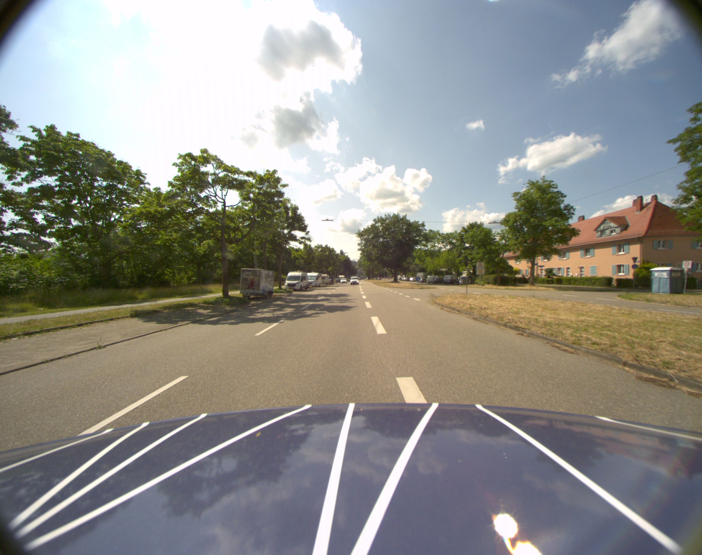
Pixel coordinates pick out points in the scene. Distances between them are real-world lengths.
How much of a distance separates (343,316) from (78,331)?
30.1 ft

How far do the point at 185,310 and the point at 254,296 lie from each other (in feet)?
18.8

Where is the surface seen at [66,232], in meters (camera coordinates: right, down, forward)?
(-23.71, -3.94, 20.45)

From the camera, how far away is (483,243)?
37328 mm

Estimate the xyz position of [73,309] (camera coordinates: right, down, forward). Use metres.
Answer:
(-14.43, 1.53, 12.77)

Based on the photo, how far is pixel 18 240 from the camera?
13.9m

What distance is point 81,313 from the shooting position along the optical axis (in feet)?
37.6

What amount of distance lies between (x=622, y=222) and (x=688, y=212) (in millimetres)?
21243

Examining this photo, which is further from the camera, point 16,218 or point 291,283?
point 291,283

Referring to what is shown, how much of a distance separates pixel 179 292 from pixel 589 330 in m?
26.7

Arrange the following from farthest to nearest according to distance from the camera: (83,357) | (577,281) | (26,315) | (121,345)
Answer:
(577,281), (26,315), (121,345), (83,357)

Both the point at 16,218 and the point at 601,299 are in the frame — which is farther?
the point at 601,299

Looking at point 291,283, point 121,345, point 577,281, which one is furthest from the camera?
point 577,281

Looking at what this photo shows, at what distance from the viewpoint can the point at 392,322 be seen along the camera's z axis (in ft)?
31.4

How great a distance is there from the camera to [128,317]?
406 inches

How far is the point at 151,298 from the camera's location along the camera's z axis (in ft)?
60.2

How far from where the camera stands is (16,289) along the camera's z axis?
16450 mm

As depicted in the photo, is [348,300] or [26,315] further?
[348,300]

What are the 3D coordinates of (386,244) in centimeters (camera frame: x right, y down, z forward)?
(774, -805, 5618)

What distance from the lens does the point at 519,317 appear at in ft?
29.0

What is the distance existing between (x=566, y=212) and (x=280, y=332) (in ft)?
118

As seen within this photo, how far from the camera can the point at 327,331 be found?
26.2 ft

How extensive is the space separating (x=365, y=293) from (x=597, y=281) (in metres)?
31.6
